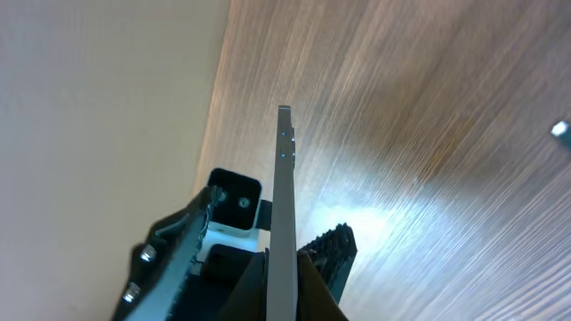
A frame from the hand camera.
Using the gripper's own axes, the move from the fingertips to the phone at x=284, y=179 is 0 in right, 1 in up and 1 in forward.
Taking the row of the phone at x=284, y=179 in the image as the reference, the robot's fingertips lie below it.
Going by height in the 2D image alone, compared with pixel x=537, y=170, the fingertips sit lower.
